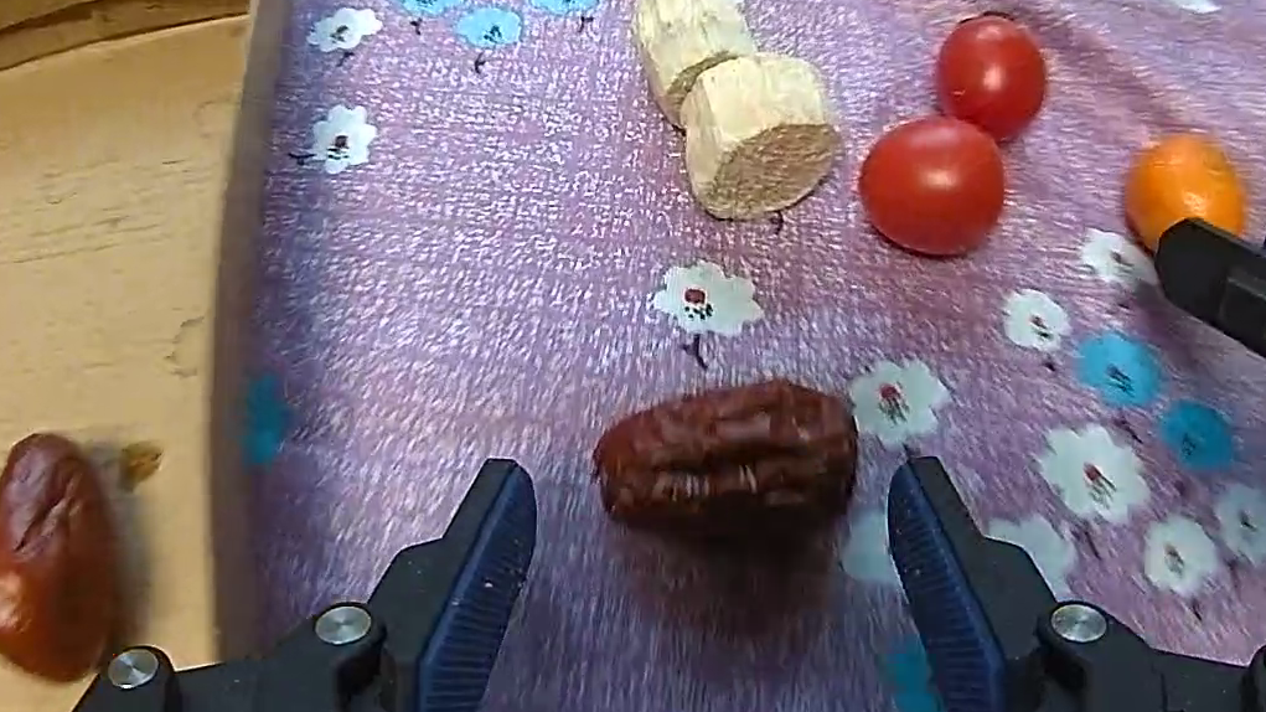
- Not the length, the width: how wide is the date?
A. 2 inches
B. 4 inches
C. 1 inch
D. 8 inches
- C
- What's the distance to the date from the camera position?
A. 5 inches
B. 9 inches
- A
